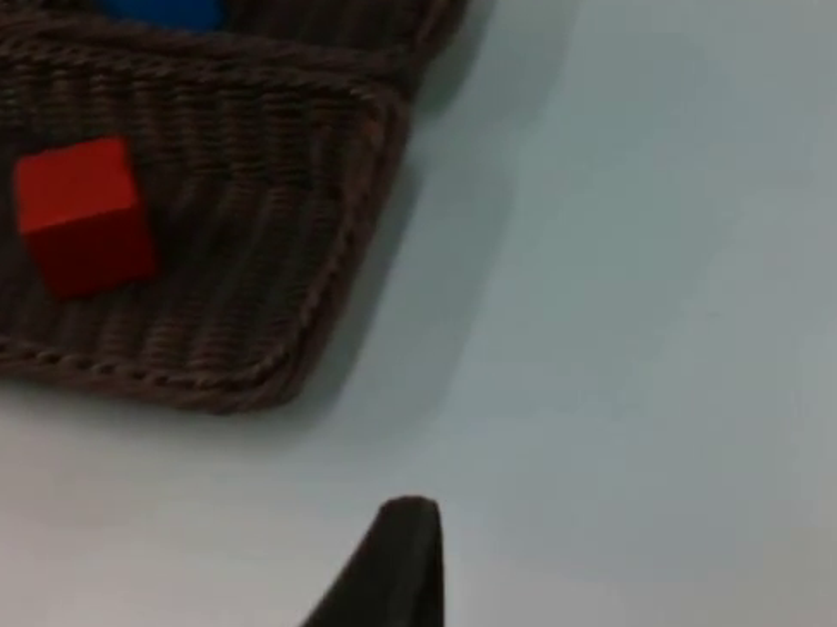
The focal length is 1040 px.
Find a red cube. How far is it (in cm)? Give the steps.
Position in the image: (85, 231)
Endpoints: (62, 148), (101, 289)
Size in pixels = sqrt((101 - 62)**2 + (289 - 148)**2) = 146 px
Real size ~ 6.8 cm
Depth = focal length * real size / size in pixels = 1040 * 6.8 / 146 = 48.4 cm
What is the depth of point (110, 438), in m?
0.464
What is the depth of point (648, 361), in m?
0.478
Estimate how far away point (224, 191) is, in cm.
54.5
